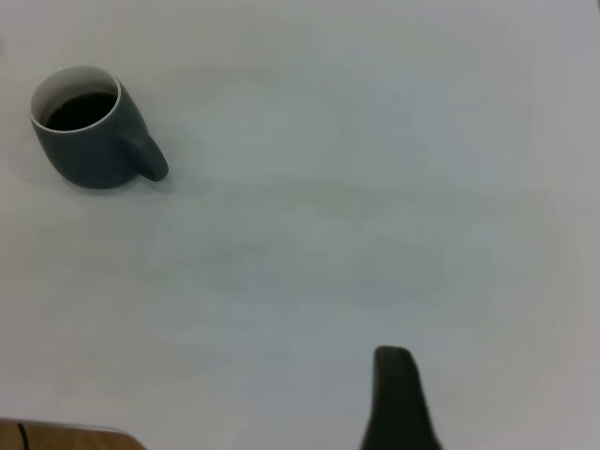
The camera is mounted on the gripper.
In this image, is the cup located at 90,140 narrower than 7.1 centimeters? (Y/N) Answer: N
